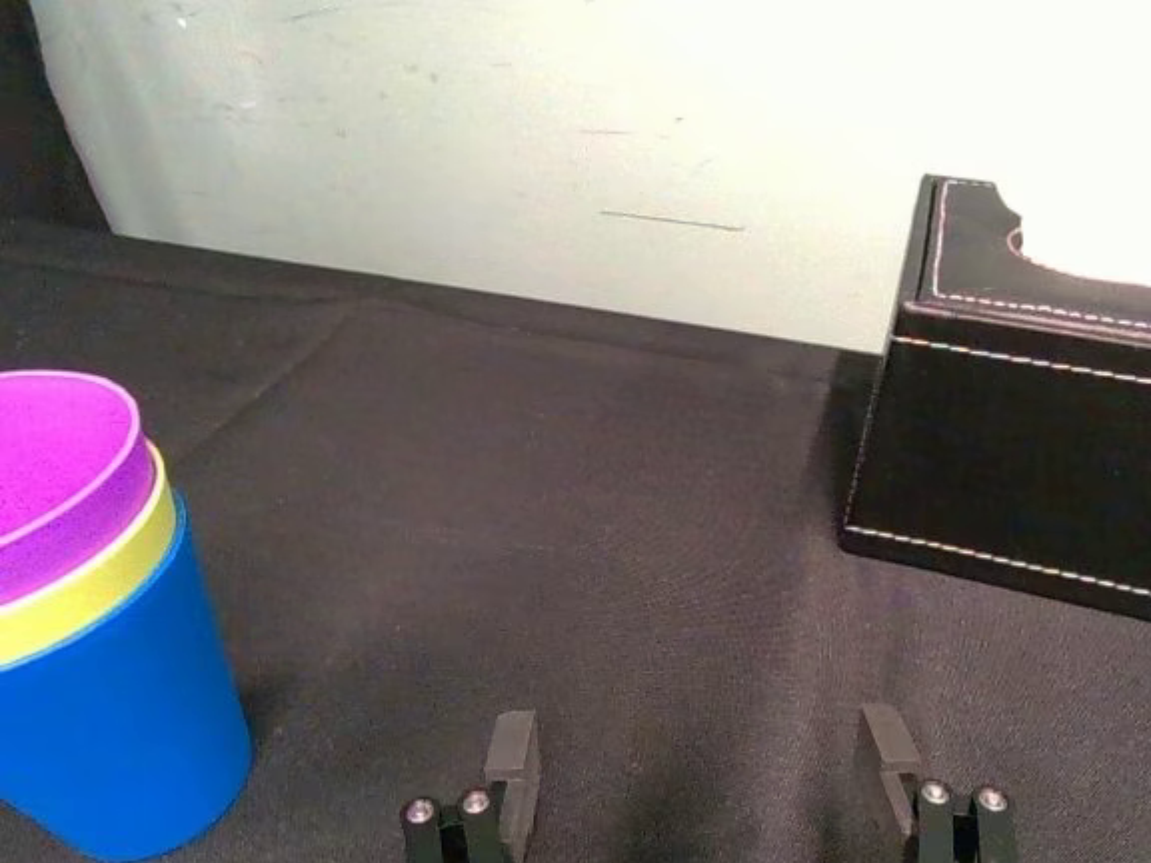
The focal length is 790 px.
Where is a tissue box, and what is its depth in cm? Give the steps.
Position in the image: (1072, 434)
Endpoints: (1057, 596), (1128, 286)
Size in pixels = sqrt((1128 - 1057)^2 + (596 - 286)^2) = 318 px
True size: about 10.0 cm
Depth = focal length * true size / size in pixels = 790 * 10.0 / 318 = 24.8 cm
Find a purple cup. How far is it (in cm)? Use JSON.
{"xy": [68, 450], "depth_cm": 16.8}
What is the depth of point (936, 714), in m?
0.23
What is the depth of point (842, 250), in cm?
61.6
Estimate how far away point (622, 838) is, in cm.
19.7
